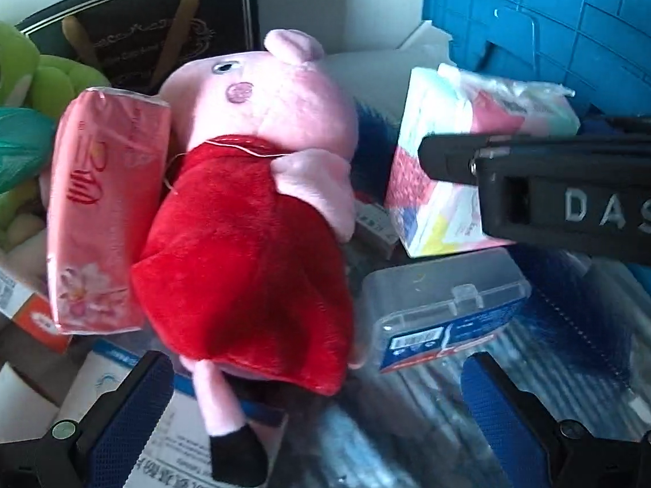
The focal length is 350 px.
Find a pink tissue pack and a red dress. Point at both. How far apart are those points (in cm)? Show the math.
Pink tissue pack: at (113, 135), depth ~ 13.5 cm
Red dress: at (238, 277), depth ~ 12.6 cm
Difference in the image plane ~ 8.9 cm
Depth difference = 13.5 - 12.6 = 0.9 cm
Straight-line distance = sqrt(difference in the image plane**2 + depth difference**2) = sqrt(8.9**2 + 0.9**2) = 8.9 cm
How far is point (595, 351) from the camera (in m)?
0.17
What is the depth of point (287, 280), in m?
0.13
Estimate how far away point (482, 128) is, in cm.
10.7
